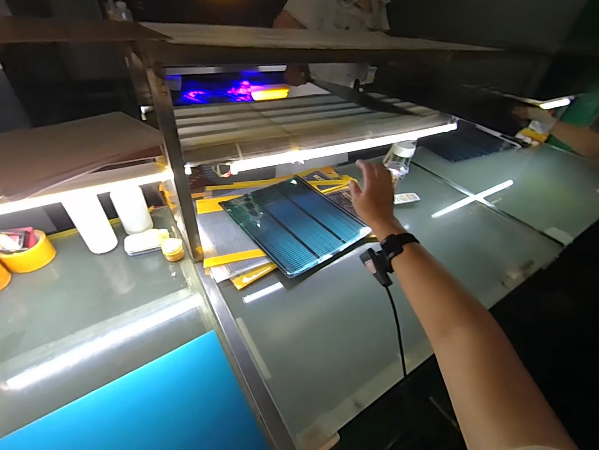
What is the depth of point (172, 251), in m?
0.728
